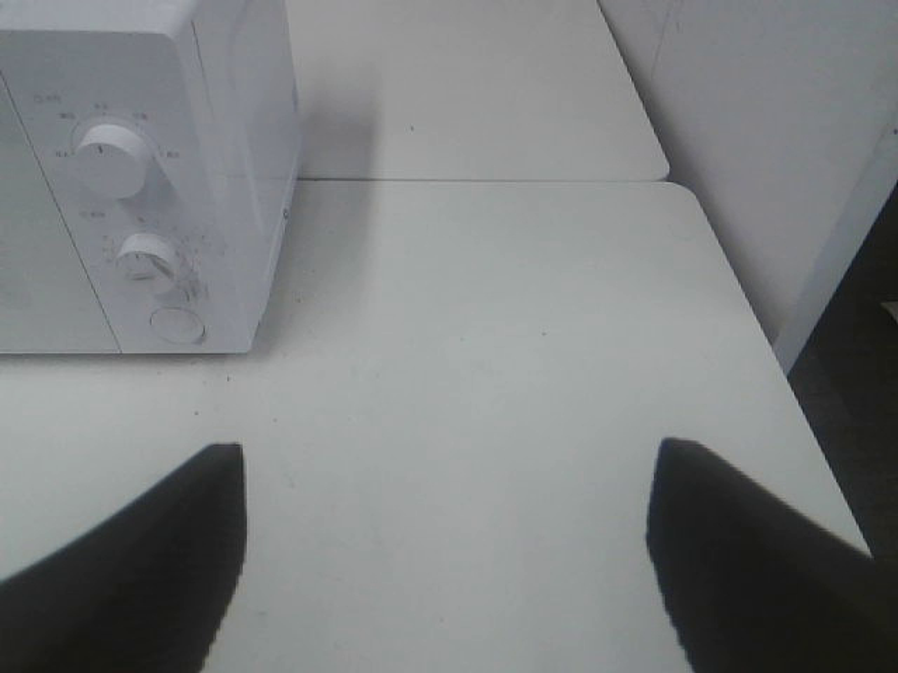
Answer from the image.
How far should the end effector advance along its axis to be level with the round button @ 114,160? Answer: About 28.6 cm.
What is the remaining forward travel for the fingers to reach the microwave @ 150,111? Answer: About 29.3 cm.
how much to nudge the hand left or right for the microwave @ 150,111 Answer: Left by 15.4 cm.
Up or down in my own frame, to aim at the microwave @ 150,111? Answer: Up.
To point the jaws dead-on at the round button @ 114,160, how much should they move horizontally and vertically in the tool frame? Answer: Left by 17.4 cm; up by 1.1 cm.
